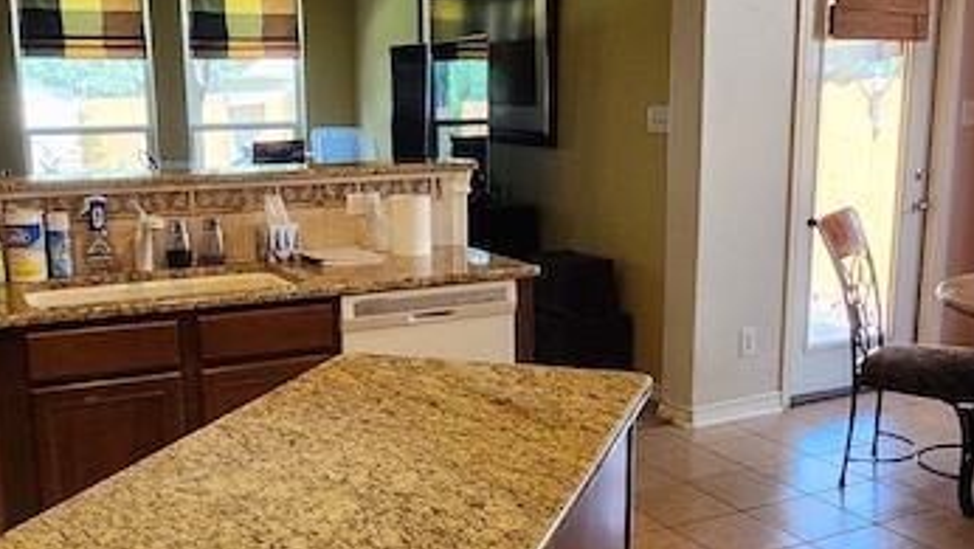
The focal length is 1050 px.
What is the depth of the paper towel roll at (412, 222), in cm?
364.3
